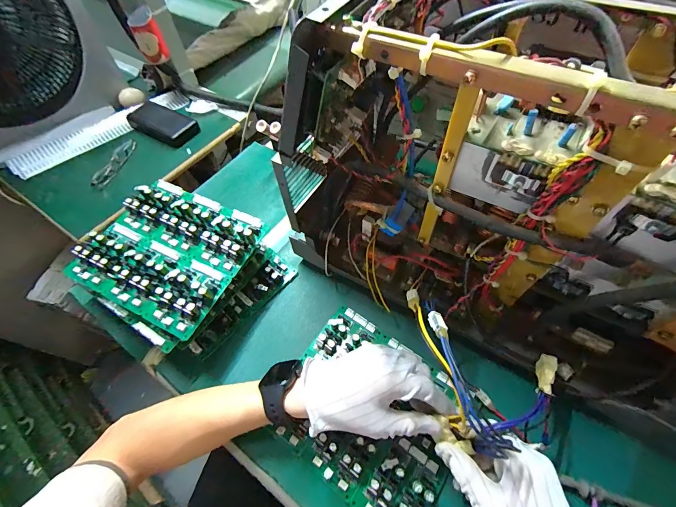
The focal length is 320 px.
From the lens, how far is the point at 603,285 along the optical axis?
0.291 metres

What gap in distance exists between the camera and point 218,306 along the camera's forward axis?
43.5cm

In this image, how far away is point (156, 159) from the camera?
667 millimetres

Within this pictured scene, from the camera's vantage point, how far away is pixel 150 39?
0.639 m

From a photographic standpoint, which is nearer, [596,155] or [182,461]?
[596,155]

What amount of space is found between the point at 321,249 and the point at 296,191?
0.082 meters

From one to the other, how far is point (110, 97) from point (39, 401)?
2.645 ft

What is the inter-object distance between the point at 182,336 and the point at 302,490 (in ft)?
0.701

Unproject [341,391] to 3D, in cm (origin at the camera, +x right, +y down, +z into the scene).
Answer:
(0.3, 13.3, 31.1)

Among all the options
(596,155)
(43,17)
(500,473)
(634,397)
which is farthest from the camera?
(43,17)

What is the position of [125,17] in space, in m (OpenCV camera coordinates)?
(-0.419, -0.466, 0.645)

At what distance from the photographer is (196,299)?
0.379 meters

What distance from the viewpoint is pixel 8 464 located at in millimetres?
679

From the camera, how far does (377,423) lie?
0.299m

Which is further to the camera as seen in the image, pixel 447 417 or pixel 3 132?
pixel 3 132

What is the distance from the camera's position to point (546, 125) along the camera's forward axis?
0.243 meters

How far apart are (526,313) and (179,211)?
18.19 inches

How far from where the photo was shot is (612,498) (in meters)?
0.328

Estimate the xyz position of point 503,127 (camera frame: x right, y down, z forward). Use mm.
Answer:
(125, -95, 245)

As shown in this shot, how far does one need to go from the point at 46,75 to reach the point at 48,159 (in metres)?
0.205

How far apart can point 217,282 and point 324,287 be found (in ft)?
0.487

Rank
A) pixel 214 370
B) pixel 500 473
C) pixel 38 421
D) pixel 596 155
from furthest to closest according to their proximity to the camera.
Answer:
pixel 38 421 > pixel 214 370 > pixel 500 473 > pixel 596 155

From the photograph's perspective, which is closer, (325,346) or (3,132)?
(325,346)
